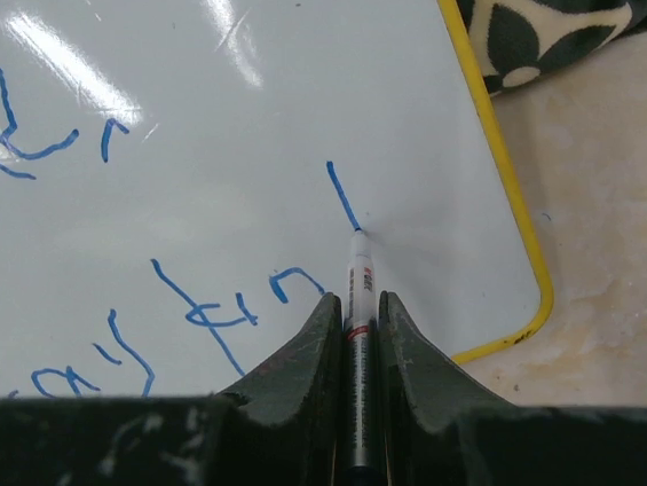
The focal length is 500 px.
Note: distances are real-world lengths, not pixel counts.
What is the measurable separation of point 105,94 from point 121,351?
0.124 metres

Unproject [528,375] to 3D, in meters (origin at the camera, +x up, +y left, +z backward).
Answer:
(-0.070, -0.108, -0.252)

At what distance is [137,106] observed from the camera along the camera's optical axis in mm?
196

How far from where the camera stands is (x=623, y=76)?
0.964ft

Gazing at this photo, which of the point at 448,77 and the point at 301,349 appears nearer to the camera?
the point at 301,349

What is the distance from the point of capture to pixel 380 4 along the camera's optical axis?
0.170m

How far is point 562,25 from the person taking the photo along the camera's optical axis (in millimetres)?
273

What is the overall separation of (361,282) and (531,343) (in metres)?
0.151

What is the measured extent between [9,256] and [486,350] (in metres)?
0.221

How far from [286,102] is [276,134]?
13mm

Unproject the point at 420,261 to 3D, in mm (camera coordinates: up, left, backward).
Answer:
(-8, -43, -216)

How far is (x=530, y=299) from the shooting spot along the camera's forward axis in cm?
22.0

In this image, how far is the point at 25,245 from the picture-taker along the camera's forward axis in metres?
0.229

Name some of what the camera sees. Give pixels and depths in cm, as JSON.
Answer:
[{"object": "marker", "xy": [358, 276], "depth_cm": 15.8}]

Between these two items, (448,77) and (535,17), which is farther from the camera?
(535,17)

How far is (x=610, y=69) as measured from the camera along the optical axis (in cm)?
29.9

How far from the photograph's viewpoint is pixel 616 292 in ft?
0.816

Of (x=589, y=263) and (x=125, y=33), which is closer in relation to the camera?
(x=125, y=33)
